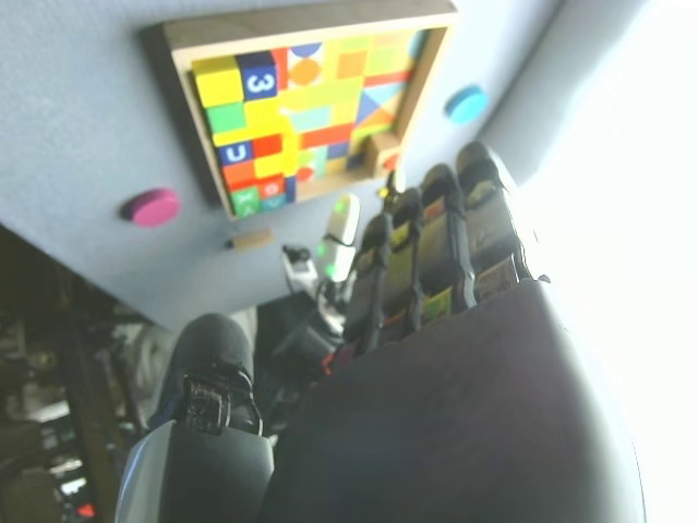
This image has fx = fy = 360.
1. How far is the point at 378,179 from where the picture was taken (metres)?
0.454
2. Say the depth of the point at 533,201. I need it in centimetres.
63.1
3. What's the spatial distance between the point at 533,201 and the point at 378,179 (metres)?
0.327
